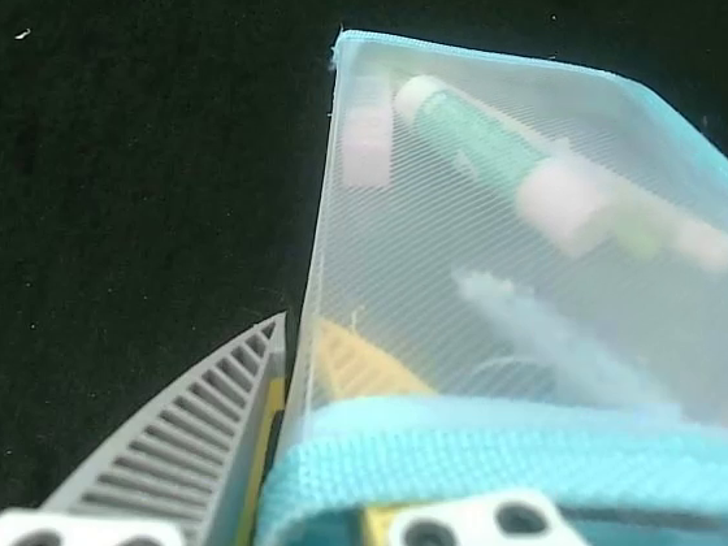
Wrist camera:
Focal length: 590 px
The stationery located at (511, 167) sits 25.7 centimetres from the camera.
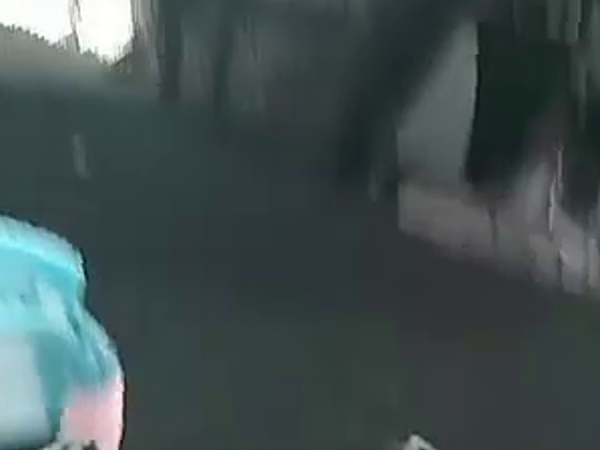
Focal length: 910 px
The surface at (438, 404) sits 42.3 centimetres from the camera.
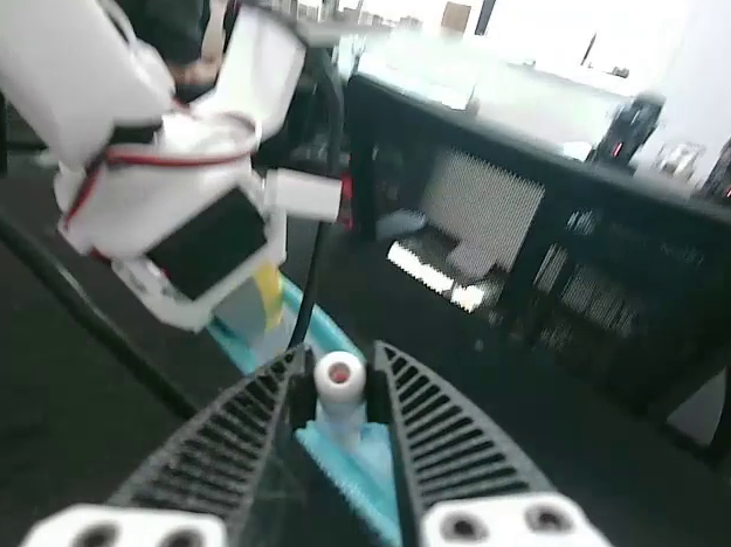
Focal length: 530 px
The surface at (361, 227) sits 62.7 centimetres from the camera.
